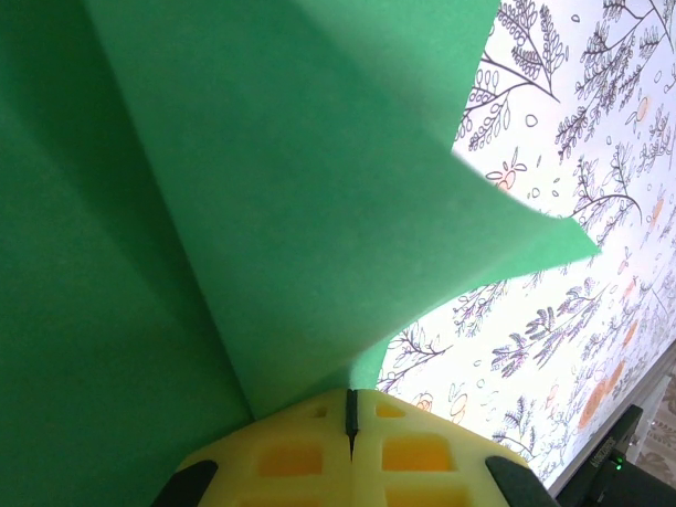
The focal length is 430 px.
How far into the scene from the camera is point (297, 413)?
0.079 meters

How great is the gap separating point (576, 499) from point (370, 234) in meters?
0.366

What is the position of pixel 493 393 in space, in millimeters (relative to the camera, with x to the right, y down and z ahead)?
(57, 51, 155)

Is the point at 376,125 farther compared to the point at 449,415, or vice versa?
the point at 449,415

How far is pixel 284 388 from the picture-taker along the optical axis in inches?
3.16

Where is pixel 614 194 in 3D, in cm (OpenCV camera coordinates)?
(11.3, -2.4, 17.2)

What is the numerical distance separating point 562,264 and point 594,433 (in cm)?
25.7

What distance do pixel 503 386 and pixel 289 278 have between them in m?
0.120

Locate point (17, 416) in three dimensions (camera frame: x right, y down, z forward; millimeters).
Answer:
(-39, 20, 52)

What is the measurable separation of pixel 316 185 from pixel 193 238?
0.069 ft

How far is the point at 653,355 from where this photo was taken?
16.13 inches

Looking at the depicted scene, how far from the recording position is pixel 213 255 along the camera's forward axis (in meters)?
0.061

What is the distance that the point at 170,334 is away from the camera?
6.1 cm

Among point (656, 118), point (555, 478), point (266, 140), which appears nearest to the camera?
point (266, 140)

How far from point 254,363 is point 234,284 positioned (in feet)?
0.053

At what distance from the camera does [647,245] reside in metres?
0.242

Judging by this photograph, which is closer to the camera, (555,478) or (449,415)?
(449,415)

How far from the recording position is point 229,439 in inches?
2.76

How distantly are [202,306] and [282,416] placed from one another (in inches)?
1.08

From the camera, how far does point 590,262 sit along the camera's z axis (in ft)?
0.591

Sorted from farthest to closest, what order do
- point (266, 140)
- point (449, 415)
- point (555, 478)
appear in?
point (555, 478)
point (449, 415)
point (266, 140)

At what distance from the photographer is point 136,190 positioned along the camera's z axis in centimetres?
5.2

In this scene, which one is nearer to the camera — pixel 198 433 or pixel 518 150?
pixel 198 433
